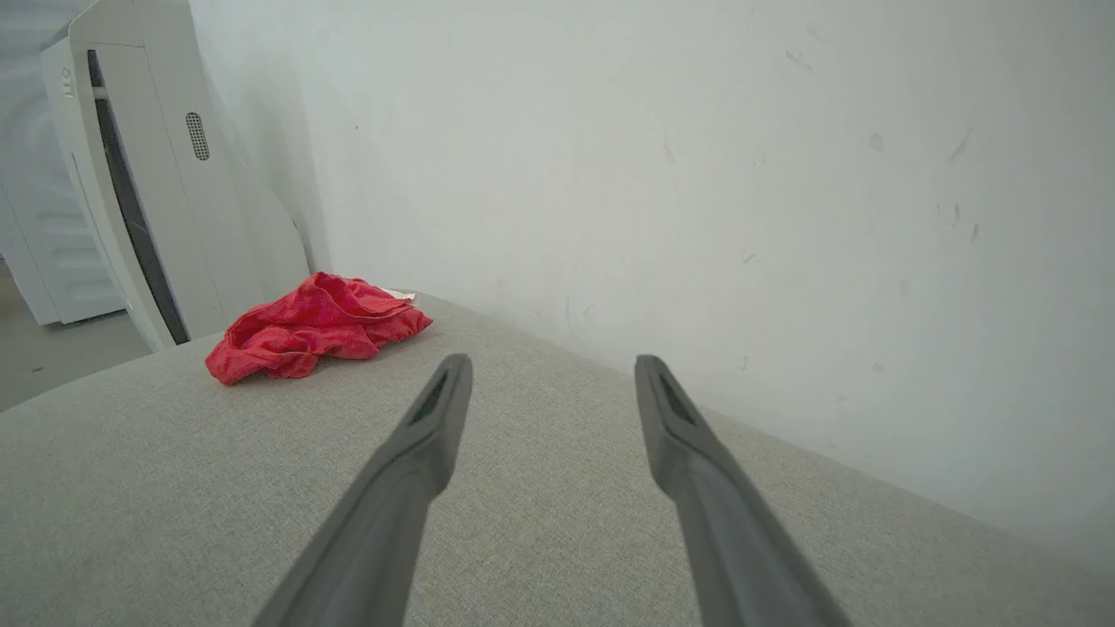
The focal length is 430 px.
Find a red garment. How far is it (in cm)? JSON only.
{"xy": [338, 316], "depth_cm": 41.8}
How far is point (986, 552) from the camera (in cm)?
27.6
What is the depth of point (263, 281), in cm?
101.6
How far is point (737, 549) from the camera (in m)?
0.064
